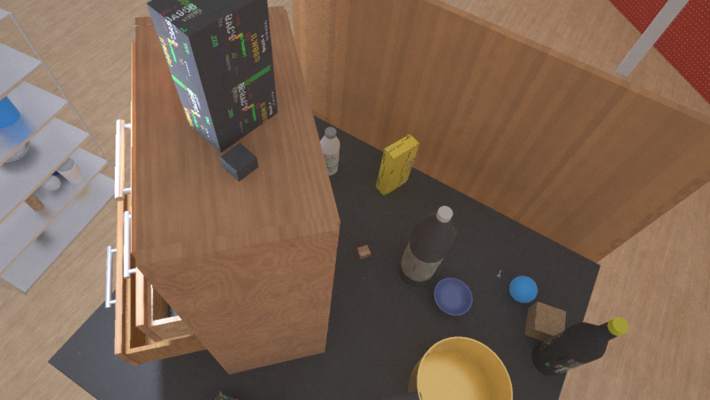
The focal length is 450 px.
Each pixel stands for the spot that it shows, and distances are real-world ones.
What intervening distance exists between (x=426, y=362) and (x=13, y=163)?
64.12 inches

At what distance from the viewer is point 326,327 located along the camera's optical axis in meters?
0.863

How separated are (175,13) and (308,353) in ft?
2.620

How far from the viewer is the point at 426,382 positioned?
103.1 cm

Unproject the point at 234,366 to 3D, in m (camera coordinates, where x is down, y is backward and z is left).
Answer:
(0.352, -0.955, 0.255)

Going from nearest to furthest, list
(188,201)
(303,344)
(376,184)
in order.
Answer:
(188,201) → (303,344) → (376,184)

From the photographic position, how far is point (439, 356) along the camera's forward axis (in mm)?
1062

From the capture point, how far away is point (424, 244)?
3.140ft

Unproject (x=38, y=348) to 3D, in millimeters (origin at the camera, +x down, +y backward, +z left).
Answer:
(553, -1686, 1185)

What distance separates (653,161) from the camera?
0.966 meters

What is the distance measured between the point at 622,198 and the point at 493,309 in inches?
16.07

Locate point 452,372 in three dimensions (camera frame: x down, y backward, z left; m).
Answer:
(0.400, -1.046, -0.226)

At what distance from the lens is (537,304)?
1095 mm

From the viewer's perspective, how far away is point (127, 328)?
82.6cm

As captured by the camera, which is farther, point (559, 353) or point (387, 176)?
point (387, 176)

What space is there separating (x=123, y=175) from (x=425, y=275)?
2.333 ft

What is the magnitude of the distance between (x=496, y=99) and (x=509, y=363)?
62.7 cm

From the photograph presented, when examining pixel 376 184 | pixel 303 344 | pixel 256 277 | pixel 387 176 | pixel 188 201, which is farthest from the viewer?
pixel 376 184

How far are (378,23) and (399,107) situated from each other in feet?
0.821

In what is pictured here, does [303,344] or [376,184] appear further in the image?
[376,184]

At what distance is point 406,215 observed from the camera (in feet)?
4.123

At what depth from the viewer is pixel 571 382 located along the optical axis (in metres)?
1.785
